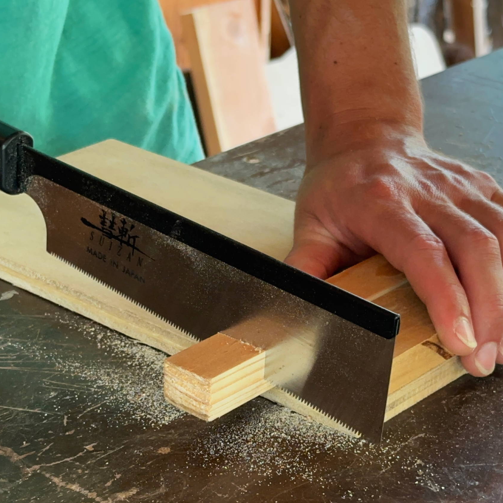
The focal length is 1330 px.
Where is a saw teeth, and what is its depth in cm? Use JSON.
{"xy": [322, 413], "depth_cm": 70.1}
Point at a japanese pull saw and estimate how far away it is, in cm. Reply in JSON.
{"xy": [165, 257], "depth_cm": 75.1}
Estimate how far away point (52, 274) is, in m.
0.815
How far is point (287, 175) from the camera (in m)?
1.003
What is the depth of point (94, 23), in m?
1.065
